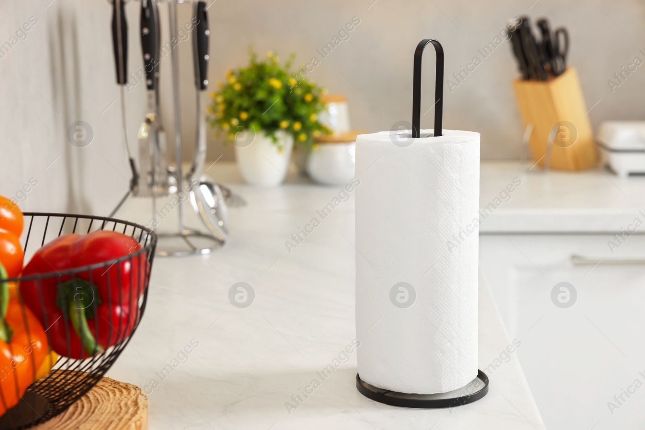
### Let me know the depth of the black metal rod at (419, 88).
Options: 74.7 centimeters | 50.9 centimeters
74.7 centimeters

### Could you check if the red bell pepper at (86, 291) is closer to the camera than 30 centimeters?
Options: Yes | No
No

### i need the depth for the wooden knife block
Options: 176.0 centimeters | 119.3 centimeters
176.0 centimeters

### For this photo, is the white flower pot or the spot at pixel (590, 223) closer to the camera?
Options: the spot at pixel (590, 223) | the white flower pot
the spot at pixel (590, 223)

### quick q: the roll of paper towel under 40 centimeters from the cam?
Options: Yes | No
No

